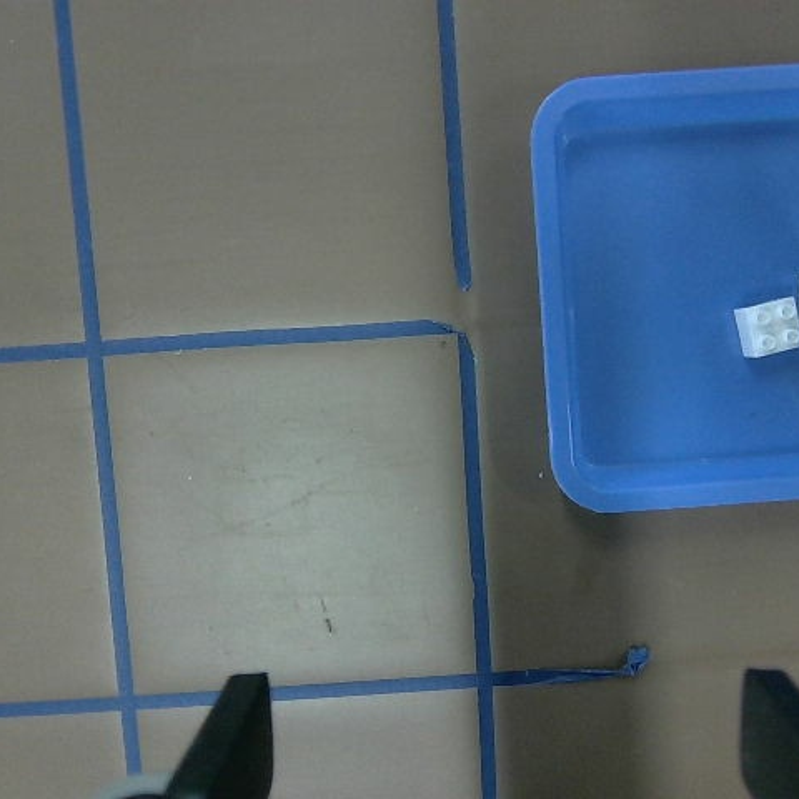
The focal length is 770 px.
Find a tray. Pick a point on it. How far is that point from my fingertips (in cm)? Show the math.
Where the fingertips would meet: pixel (510, 678), depth ≈ 16.0 cm
Tray: pixel (691, 190), depth ≈ 49.8 cm
Ahead = object depth − fingertip depth = 49.8 − 16.0 = 33.8 cm
Right of the fingertips ≈ 14.2 cm
Down from the fingertips ≈ -19.3 cm
Straight-line distance = √(ahead² + right² + down²) = √(33.8² + 14.2² + (-19.3)²) = 41.4 cm
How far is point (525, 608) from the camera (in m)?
0.52
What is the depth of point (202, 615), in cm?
51.6
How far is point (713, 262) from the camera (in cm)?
50.3
